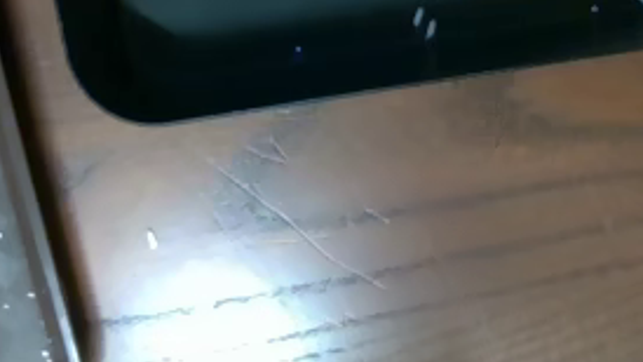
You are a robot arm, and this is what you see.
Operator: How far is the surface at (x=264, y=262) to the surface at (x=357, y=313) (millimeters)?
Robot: 41
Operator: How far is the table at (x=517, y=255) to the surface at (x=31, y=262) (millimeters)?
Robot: 178
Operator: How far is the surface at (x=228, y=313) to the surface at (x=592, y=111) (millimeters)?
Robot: 153
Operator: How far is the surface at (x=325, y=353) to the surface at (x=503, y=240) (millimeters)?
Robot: 79
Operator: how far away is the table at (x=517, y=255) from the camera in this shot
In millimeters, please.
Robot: 286
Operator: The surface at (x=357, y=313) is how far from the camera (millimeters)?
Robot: 290
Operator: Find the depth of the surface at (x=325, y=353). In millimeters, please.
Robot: 293
